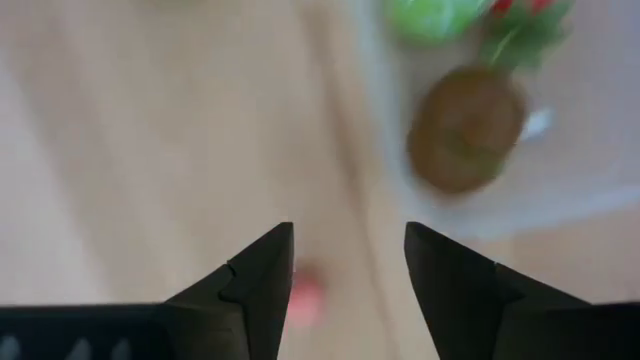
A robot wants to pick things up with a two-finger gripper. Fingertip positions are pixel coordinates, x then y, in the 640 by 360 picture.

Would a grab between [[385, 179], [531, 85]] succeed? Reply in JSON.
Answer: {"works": true}

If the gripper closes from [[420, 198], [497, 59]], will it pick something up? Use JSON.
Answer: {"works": true}

